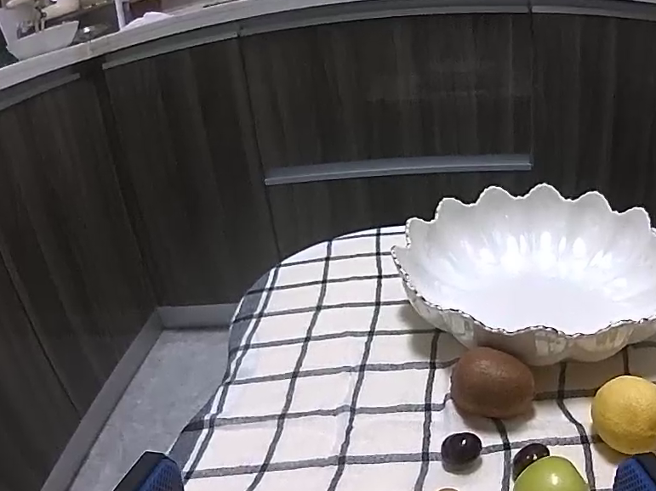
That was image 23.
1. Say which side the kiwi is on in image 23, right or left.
Right
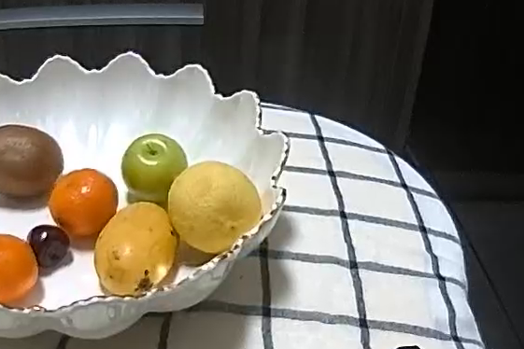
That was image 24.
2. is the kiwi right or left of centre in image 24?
Left
